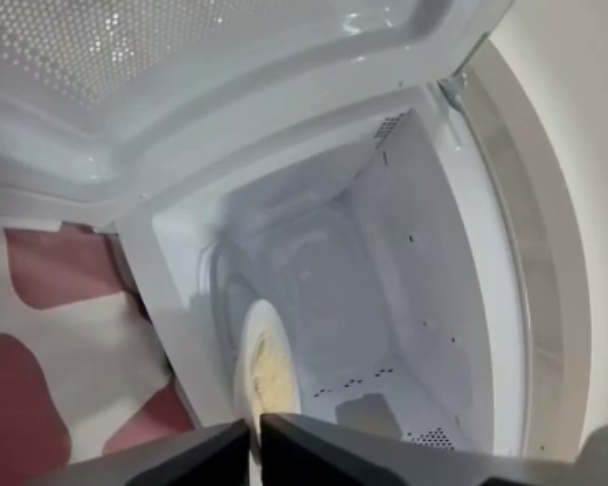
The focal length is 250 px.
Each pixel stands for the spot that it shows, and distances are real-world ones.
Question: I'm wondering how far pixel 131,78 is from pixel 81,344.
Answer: about 12.9 cm

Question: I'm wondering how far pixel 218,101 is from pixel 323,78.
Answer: about 4.6 cm

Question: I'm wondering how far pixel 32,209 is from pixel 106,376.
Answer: about 9.8 cm

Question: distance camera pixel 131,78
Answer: about 7.0 cm

